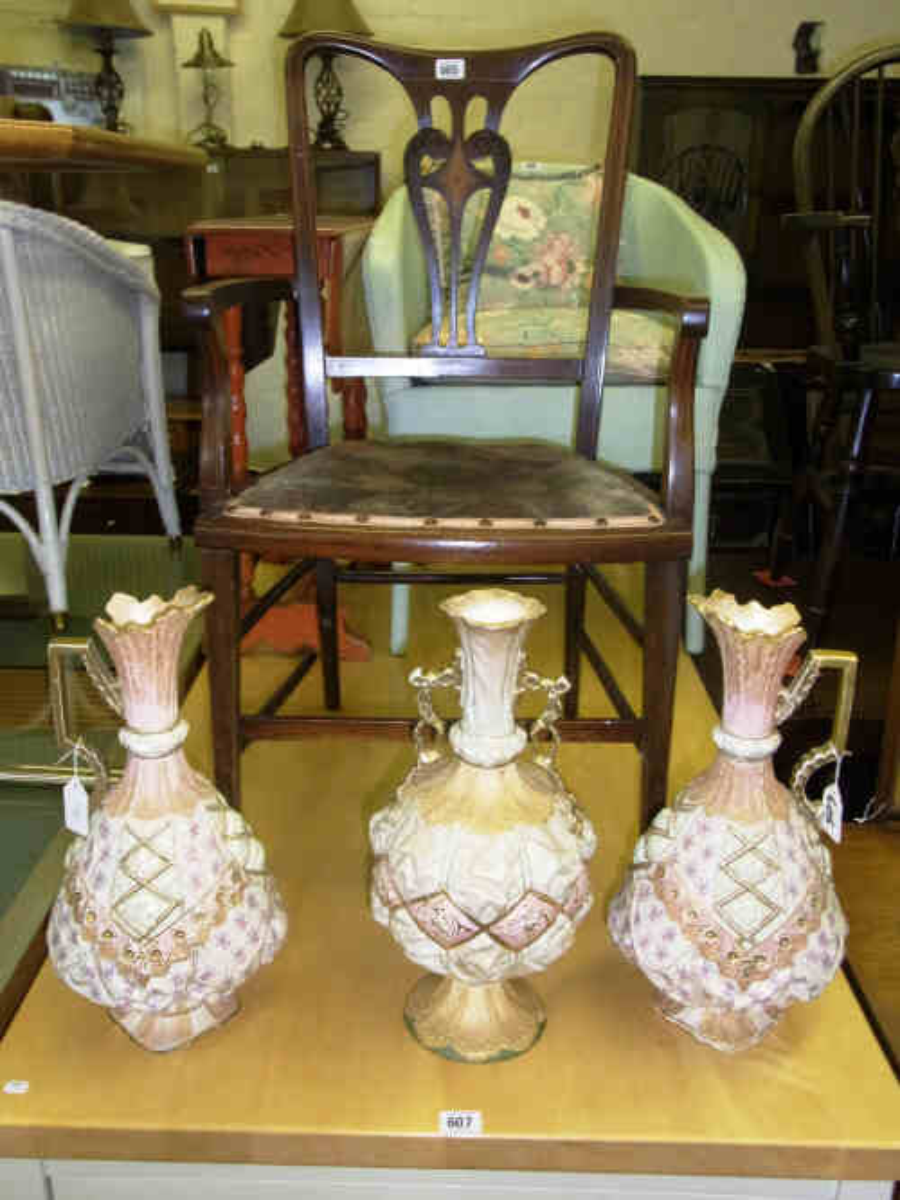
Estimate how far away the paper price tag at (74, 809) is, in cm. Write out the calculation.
Endpoints: (75, 773), (80, 836)
True span ≈ 5.2 cm
Span in the image = √((80 - 75)² + (836 - 773)²) = 63 px
Focal length ≈ 1050 px
Depth = focal length · true span / span in the image = 1050 · 5.2 / 63 = 86.7 cm
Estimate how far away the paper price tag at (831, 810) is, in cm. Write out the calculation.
Endpoints: (834, 782), (834, 844)
True span ≈ 5.0 cm
Span in the image = 844 - 782 = 62 px
Depth = focal length · true span / span in the image = 1050 · 5.0 / 62 = 84.7 cm
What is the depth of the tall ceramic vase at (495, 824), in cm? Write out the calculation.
Endpoints: (481, 589), (481, 1062)
True span ≈ 34.5 cm
Span in the image = 1062 - 589 = 473 px
Depth = focal length · true span / span in the image = 1050 · 34.5 / 473 = 76.6 cm
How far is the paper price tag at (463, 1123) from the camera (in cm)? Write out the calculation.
Endpoints: (438, 1123), (483, 1124)
True span ≈ 3.5 cm
Span in the image = √((483 - 438)² + (1124 - 1123)²) = 45 px
Depth = focal length · true span / span in the image = 1050 · 3.5 / 45 = 81.7 cm
